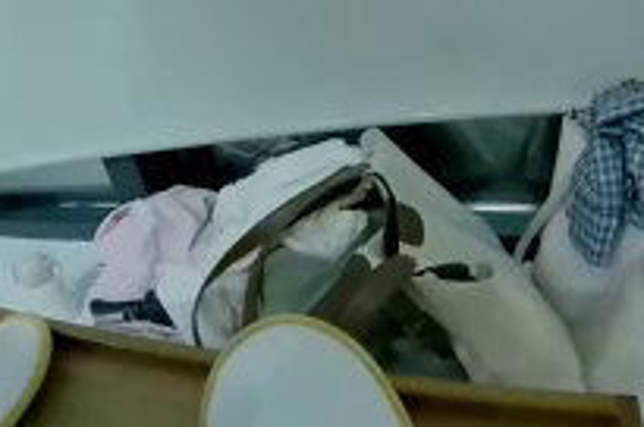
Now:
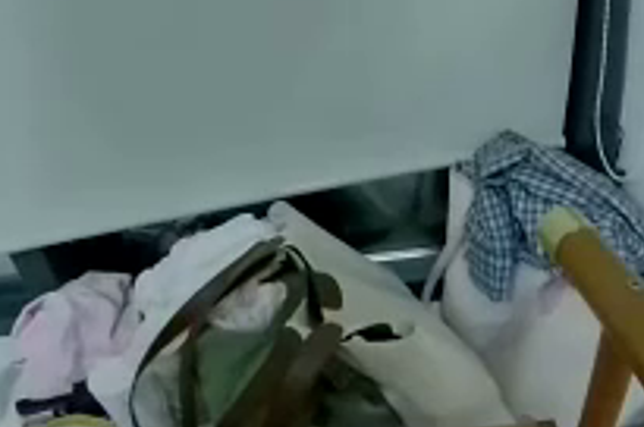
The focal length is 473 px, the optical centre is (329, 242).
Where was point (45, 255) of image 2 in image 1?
[136, 164]
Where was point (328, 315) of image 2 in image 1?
[404, 249]
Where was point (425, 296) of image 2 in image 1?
[517, 253]
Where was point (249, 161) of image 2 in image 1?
[353, 89]
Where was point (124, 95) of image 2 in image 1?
[222, 4]
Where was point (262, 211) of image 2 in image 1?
[354, 137]
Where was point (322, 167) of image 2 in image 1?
[425, 99]
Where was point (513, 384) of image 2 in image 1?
[597, 359]
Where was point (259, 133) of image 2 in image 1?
[359, 53]
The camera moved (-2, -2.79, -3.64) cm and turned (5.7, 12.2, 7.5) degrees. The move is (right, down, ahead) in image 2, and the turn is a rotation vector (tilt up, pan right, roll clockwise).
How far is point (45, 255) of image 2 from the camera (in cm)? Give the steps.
In image 1: (136, 164)
Lens distortion: too large to triangulate
Depth ~ 71.3 cm
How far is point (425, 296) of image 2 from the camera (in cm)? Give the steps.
In image 1: (517, 253)
Lens distortion: too large to triangulate
Depth ~ 75.7 cm
